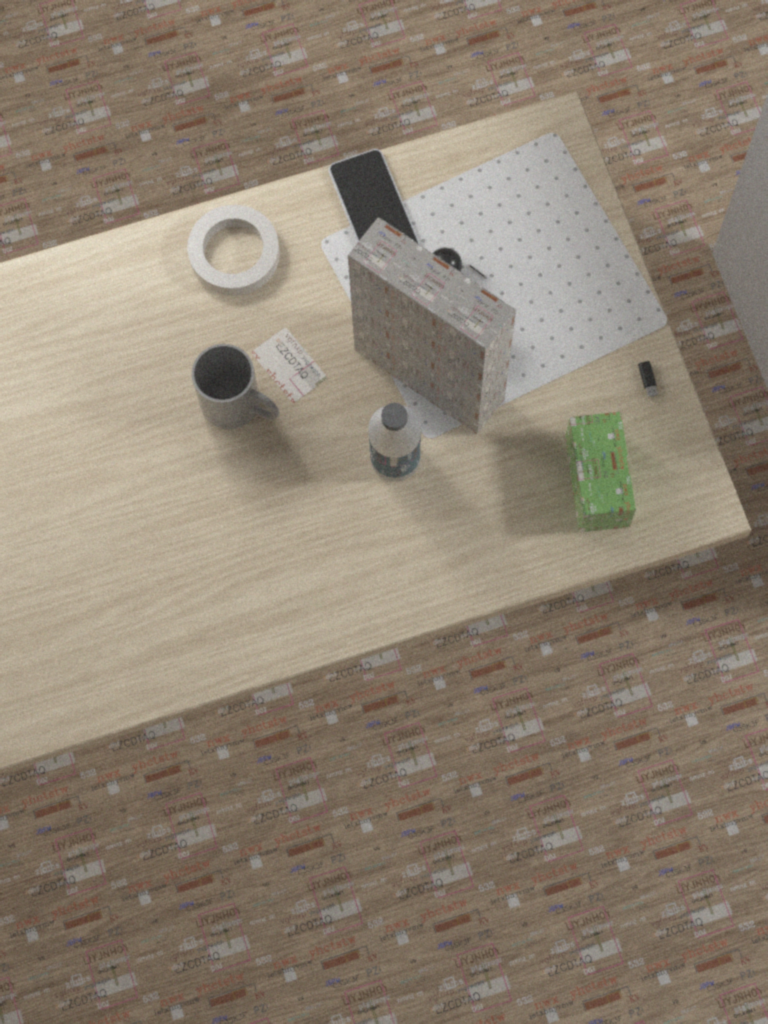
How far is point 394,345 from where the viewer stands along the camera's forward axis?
7.622 feet

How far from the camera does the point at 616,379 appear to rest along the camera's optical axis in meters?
2.42

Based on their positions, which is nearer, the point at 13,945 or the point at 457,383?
the point at 457,383

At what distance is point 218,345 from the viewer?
2.34 metres

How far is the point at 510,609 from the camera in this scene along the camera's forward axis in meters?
2.35

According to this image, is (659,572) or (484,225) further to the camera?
(659,572)

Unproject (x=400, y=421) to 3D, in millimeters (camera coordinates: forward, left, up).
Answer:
(2249, -19, 103)

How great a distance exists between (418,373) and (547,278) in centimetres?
23.4

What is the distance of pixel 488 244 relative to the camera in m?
2.48

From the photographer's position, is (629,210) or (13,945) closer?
(13,945)

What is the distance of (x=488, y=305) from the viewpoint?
2.15m

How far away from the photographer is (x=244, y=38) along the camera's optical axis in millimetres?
3392

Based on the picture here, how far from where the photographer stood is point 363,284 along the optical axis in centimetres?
221.5

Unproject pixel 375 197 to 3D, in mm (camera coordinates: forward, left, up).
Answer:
(2490, 11, 397)

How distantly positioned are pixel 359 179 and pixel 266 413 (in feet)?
1.12

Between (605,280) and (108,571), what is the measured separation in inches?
28.05

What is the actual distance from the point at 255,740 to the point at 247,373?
0.82 m
